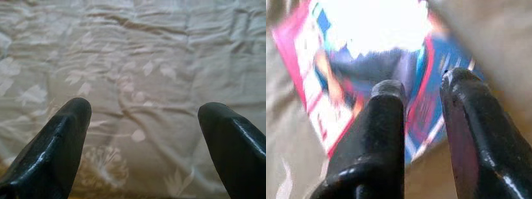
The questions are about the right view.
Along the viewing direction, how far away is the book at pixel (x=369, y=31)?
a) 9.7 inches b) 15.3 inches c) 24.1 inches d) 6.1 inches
a

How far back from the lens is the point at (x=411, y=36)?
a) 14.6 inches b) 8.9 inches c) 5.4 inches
b

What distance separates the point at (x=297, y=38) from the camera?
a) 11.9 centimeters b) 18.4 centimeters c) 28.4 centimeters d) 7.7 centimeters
c

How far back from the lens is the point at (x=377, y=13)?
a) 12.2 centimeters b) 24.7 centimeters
b

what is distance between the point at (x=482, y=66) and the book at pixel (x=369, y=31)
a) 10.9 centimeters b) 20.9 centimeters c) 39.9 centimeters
a

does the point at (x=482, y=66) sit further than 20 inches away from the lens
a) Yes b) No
b

